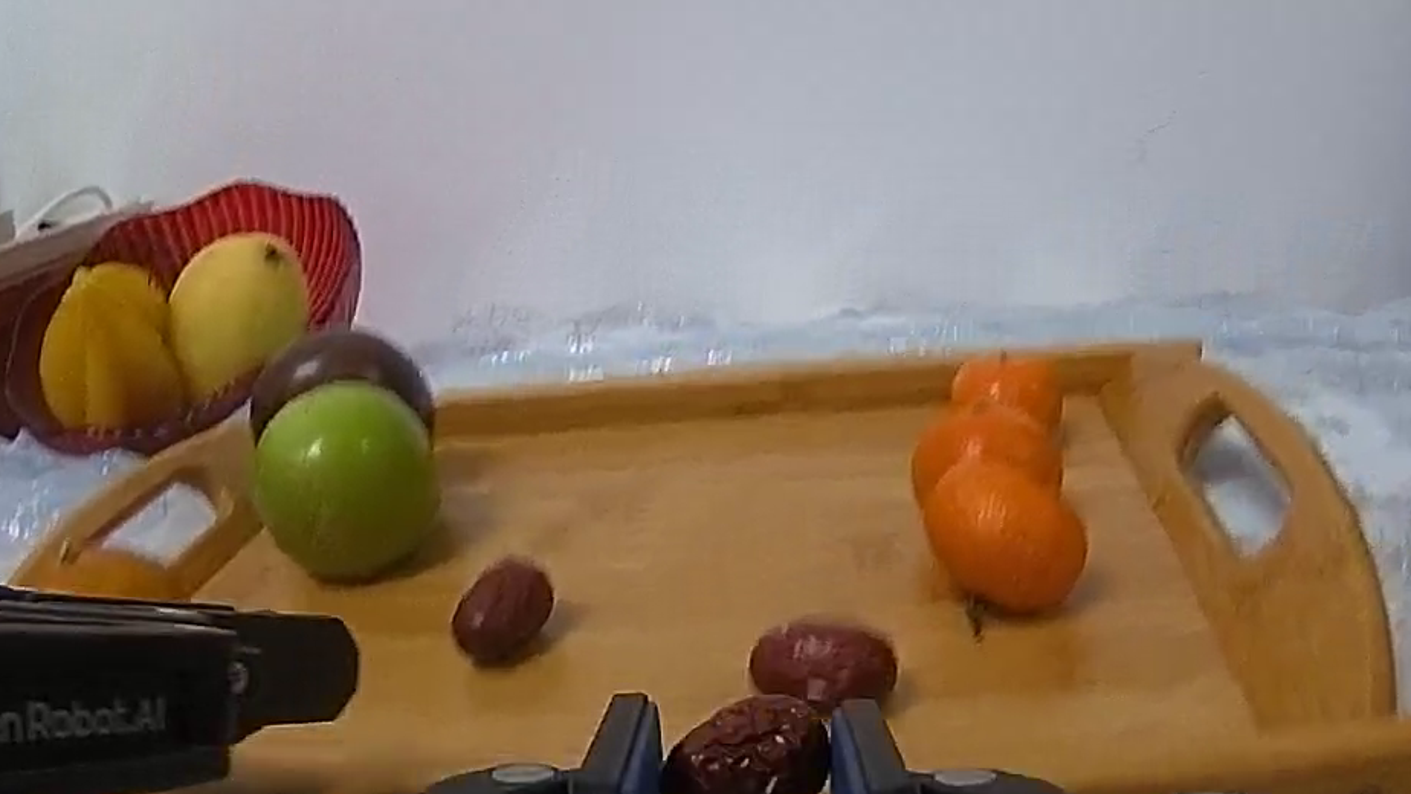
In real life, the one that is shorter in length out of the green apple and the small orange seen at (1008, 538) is the small orange.
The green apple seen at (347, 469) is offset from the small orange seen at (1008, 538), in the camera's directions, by 7.0 inches left, 0.6 inches up and 2.2 inches forward.
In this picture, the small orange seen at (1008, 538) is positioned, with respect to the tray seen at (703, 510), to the right.
